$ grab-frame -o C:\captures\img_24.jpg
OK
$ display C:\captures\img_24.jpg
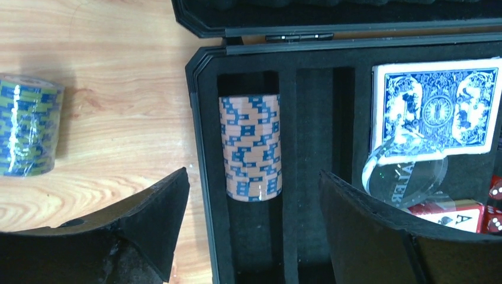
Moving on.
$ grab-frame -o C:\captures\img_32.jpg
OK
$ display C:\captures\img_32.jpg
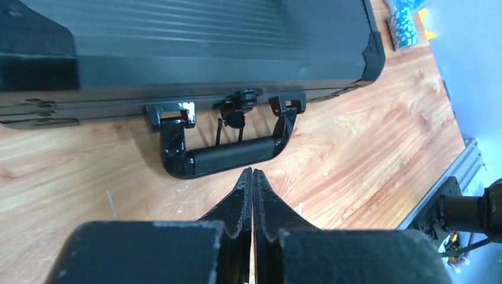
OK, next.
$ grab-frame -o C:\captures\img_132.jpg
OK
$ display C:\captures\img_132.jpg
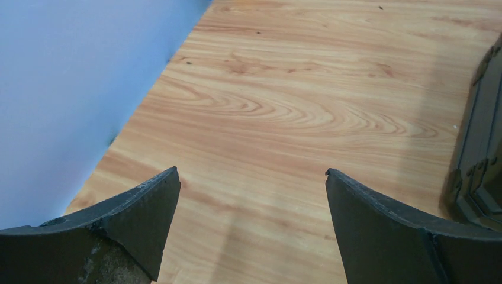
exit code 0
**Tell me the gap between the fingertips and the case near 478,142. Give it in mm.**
182 millimetres

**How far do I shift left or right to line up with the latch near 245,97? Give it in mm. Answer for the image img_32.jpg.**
left 7 millimetres

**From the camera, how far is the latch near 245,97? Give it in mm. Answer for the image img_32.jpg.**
208 millimetres

